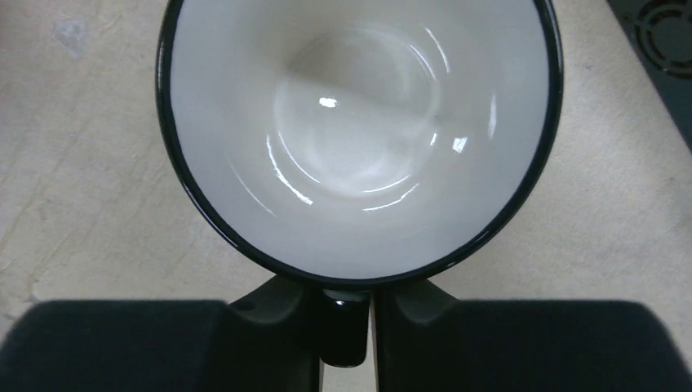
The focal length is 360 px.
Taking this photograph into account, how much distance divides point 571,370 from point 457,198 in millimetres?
75

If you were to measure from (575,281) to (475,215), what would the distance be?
0.424 ft

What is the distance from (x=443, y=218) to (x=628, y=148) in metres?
0.13

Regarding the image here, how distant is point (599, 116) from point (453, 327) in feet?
0.59

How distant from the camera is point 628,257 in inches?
7.16

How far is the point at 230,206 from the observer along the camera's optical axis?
9.3 centimetres

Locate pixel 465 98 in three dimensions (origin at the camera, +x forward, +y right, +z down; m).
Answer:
(0.109, 0.035, -0.032)

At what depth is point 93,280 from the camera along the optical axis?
19.0 centimetres

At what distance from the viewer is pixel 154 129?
17.3 cm

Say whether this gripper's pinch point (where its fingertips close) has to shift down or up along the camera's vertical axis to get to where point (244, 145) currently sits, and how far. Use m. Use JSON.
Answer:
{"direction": "up", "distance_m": 0.032}

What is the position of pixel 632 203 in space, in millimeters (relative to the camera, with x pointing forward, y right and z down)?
(176, 141, 1)

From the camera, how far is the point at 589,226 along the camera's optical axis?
17.9cm

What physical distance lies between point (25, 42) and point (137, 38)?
0.175 ft

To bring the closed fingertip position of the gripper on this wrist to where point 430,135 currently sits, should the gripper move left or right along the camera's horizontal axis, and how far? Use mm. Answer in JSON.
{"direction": "right", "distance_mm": 28}

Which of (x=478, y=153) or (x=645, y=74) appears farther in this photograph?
(x=645, y=74)

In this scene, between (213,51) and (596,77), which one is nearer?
(213,51)

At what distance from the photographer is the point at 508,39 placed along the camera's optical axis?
0.300ft

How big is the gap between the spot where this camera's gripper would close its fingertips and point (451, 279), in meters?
0.07

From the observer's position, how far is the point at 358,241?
0.10 metres

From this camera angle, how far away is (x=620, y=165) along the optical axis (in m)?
0.17

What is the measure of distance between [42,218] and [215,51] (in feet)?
0.53

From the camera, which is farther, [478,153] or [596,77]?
[596,77]

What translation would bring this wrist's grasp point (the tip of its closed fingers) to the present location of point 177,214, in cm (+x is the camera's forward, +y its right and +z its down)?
(3.2, -8.9, -0.9)

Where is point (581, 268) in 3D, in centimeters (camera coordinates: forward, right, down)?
(18.3, 12.0, 3.5)

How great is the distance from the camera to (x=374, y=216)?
111 mm
